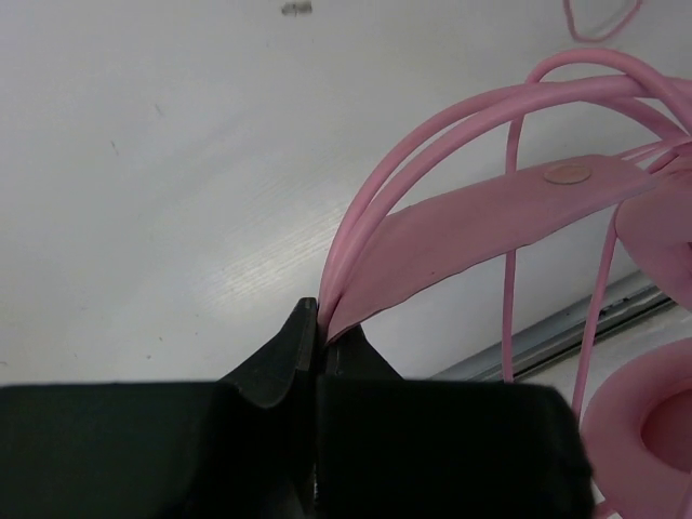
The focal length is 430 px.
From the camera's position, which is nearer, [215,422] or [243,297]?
[215,422]

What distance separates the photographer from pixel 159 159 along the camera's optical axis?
0.446 meters

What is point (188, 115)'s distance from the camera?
1.436 feet

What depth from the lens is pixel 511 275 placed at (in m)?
0.409

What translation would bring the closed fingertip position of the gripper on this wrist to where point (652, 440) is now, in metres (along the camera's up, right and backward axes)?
(-0.055, 0.129, -0.020)

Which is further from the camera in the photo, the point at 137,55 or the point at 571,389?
the point at 137,55

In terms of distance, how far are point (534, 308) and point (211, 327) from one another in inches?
13.11

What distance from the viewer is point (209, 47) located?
1.407 ft

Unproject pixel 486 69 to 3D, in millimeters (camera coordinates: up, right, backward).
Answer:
(183, 132, -399)

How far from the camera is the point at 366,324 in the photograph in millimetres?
436

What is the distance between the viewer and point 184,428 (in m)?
0.032

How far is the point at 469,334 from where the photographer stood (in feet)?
1.390

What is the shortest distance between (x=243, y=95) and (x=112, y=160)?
16.0 centimetres

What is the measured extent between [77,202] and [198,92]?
0.182 metres

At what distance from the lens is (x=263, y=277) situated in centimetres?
44.4

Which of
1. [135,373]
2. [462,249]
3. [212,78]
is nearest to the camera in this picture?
[462,249]

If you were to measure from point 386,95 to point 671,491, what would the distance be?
0.366 meters

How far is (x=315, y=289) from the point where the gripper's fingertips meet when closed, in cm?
29.0

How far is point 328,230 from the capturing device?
0.431m

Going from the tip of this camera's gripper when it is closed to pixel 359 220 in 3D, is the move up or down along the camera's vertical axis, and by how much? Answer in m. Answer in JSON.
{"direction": "up", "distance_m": 0.029}

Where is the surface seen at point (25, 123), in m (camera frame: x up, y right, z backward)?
(0.153, -0.351, -0.460)

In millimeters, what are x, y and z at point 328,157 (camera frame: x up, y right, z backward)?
(106, -18, -425)

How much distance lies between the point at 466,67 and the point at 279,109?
7.32 inches

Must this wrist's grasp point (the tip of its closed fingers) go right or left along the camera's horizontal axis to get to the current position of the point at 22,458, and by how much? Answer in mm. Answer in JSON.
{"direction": "left", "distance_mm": 18}

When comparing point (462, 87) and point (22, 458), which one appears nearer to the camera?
point (22, 458)

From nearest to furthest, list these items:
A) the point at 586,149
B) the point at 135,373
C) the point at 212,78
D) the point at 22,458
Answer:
the point at 22,458
the point at 586,149
the point at 212,78
the point at 135,373

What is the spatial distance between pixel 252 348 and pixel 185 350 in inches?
3.00
